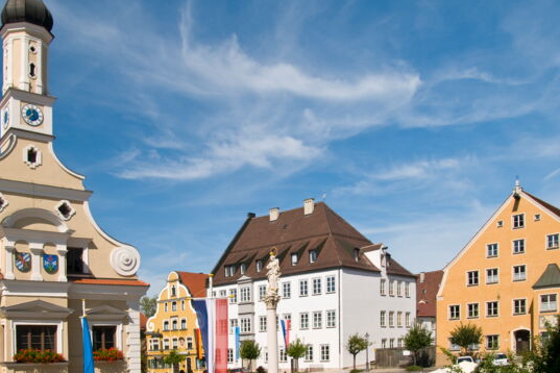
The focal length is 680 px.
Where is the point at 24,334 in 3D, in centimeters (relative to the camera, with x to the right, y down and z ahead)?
(-1050, 611, 2722)

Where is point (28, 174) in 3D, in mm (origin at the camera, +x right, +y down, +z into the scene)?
(-11058, -534, 29405)

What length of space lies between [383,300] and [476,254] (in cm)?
1126

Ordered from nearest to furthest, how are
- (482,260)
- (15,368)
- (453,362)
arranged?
1. (453,362)
2. (15,368)
3. (482,260)

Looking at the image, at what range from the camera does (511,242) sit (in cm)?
5203

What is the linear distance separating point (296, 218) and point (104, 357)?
1567 inches

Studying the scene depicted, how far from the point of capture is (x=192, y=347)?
69.7 m

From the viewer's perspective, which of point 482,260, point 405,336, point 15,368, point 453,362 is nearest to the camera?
point 453,362

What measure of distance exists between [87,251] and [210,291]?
1162 cm

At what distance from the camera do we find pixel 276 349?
24883 mm

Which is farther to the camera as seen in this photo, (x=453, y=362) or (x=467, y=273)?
(x=467, y=273)

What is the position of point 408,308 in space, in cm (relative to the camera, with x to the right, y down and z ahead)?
(1231, 1180, 6590)

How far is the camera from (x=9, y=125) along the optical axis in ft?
98.4

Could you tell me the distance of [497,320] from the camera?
51.9 meters

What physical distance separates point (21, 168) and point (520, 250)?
3711cm

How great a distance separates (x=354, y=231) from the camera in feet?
216

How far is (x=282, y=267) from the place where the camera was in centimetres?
6314

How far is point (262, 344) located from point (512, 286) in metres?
23.3

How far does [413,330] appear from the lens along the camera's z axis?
2184 inches

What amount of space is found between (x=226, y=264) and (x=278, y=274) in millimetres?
45010

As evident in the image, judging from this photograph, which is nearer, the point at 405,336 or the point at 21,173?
the point at 21,173

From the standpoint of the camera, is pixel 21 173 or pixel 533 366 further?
pixel 21 173

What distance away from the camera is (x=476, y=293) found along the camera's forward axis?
175 ft
